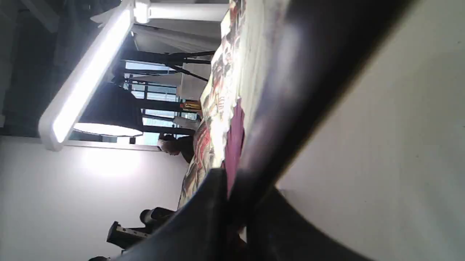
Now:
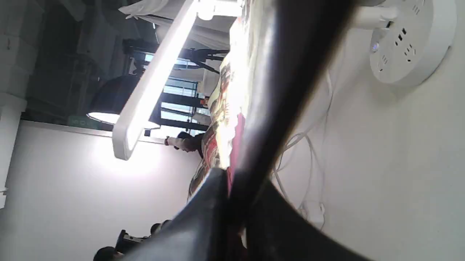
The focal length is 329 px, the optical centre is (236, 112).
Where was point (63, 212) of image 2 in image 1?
[50, 226]
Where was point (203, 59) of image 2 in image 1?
[180, 63]
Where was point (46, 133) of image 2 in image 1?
[28, 148]
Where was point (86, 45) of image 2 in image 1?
[63, 56]
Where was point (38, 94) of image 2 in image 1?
[17, 109]
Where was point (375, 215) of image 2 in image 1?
[321, 192]
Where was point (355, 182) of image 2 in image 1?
[306, 165]
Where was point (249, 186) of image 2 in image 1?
on the gripper
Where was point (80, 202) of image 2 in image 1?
[67, 214]
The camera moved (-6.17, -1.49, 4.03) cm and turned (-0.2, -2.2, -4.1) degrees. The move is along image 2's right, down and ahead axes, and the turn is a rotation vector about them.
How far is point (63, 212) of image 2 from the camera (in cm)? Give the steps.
Match in image 1: (50, 226)
Lens distortion: small
Corrected for the turn = (50, 226) rotated by (0.2, 2.2, 4.1) degrees = (59, 210)
Disparity in x = 59 - 63 = -4 px, too small to triangulate
Estimated depth: about 382.6 cm
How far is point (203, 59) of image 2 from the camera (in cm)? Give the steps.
Match in image 1: (180, 63)
Lens distortion: small
Corrected for the turn = (180, 63) rotated by (0.2, 2.2, 4.1) degrees = (197, 59)
Disparity in x = 197 - 203 = -6 px, too small to triangulate
Estimated depth: about 296.7 cm
